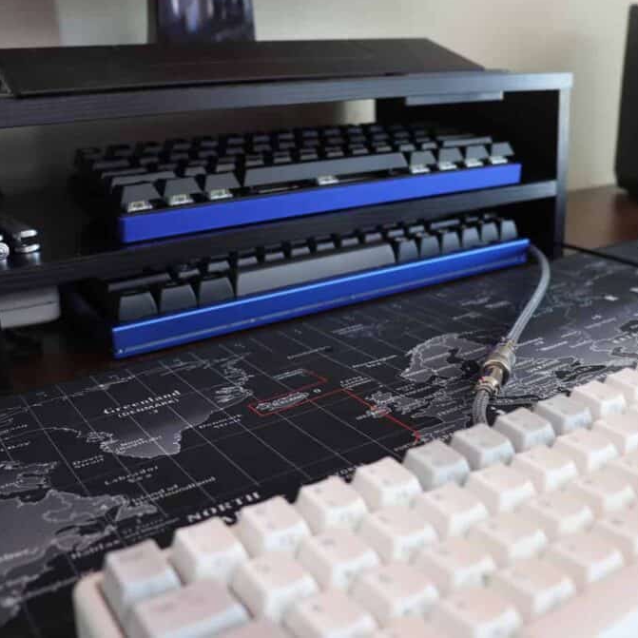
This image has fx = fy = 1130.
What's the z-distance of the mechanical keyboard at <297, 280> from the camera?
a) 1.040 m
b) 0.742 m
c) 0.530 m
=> b)
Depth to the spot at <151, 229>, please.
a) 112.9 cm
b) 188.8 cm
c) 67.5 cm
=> c)
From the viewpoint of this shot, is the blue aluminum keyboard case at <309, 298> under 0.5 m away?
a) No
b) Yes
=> a)
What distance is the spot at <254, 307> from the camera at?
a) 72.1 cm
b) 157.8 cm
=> a)
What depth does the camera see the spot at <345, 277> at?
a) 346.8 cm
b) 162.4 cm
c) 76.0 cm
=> c)
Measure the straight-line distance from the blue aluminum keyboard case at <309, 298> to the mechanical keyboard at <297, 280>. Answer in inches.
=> 0.6 in
